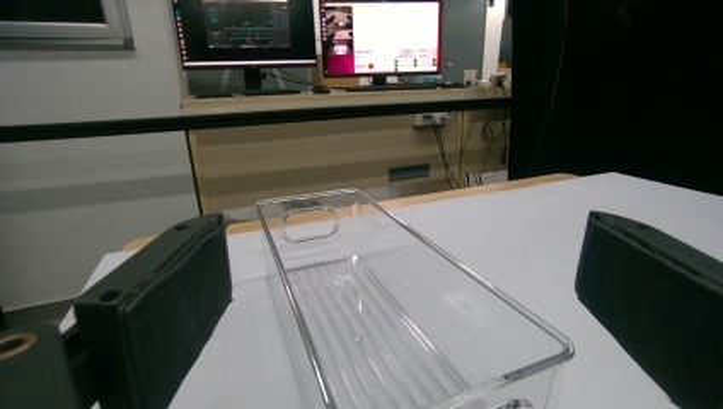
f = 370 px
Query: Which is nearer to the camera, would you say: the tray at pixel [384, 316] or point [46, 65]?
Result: tray at pixel [384, 316]
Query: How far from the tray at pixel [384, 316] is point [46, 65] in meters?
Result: 1.38
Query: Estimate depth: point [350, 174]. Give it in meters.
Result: 1.64
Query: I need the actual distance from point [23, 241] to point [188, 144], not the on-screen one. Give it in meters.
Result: 0.62
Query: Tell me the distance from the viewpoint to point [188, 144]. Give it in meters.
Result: 1.35
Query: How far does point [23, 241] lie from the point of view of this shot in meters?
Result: 1.23
